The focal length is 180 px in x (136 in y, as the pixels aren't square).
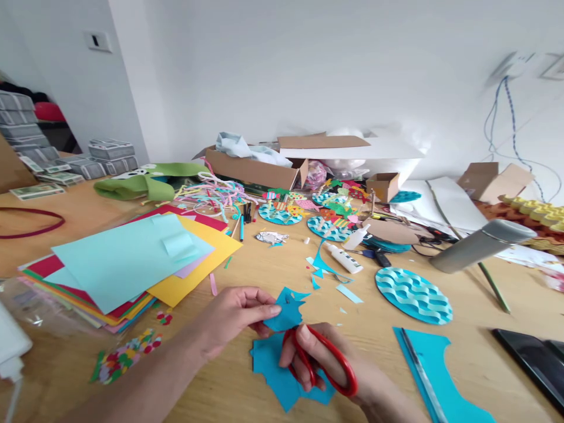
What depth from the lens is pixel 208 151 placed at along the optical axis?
0.58m

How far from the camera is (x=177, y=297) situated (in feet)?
0.98

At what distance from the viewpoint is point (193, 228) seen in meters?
0.43

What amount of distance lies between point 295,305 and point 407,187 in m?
1.02

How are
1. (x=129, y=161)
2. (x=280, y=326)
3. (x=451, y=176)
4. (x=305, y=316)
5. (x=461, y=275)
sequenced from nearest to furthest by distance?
(x=280, y=326) → (x=305, y=316) → (x=461, y=275) → (x=129, y=161) → (x=451, y=176)

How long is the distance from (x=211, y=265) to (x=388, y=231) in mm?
483

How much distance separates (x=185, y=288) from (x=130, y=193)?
42.1 centimetres

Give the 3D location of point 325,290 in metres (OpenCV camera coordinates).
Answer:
(0.085, 0.213, 0.387)

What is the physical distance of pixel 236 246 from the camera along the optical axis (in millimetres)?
433

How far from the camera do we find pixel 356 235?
49.5cm

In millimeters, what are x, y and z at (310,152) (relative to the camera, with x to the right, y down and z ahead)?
(101, -287, 692)

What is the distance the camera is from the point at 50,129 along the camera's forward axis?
41.28 inches

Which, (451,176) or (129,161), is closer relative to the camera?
(129,161)

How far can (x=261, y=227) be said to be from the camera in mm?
526

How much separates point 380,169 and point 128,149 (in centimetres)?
108.3

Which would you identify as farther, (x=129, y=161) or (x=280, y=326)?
(x=129, y=161)

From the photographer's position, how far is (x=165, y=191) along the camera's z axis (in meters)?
0.41

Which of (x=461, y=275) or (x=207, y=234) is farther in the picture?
(x=461, y=275)

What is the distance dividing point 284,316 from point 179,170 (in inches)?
22.99

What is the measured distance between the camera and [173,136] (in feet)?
3.71

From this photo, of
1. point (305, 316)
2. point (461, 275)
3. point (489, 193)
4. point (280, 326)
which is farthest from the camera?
point (489, 193)

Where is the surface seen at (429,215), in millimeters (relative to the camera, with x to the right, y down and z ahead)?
(577, 21, 802)

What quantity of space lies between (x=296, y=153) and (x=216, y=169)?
11.69 inches
